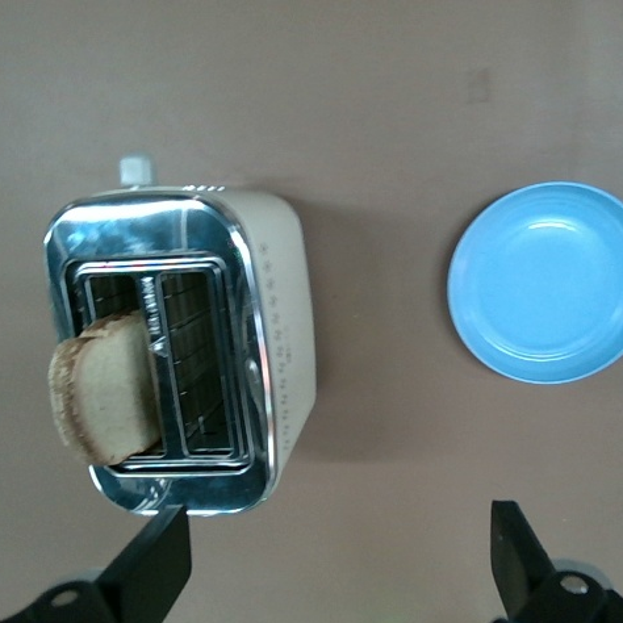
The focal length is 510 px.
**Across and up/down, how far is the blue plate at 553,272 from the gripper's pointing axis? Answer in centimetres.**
19 to the right, 8 up

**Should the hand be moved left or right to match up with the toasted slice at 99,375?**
left

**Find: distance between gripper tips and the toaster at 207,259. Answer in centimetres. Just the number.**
23

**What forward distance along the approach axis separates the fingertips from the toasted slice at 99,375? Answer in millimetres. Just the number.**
176

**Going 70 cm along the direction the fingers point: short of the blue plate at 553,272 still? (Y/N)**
N

